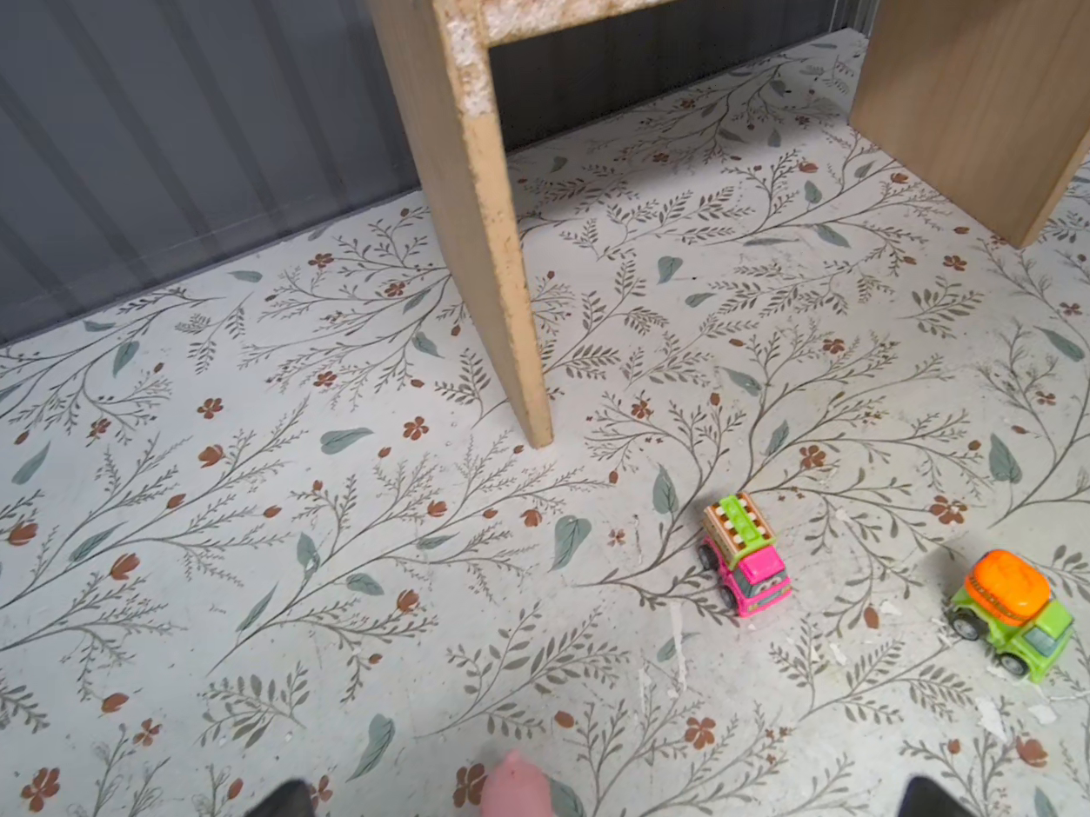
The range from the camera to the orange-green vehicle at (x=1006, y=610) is 260 mm.
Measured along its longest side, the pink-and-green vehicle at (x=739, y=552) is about 54 mm.
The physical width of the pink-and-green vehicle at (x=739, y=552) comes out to 32 mm.
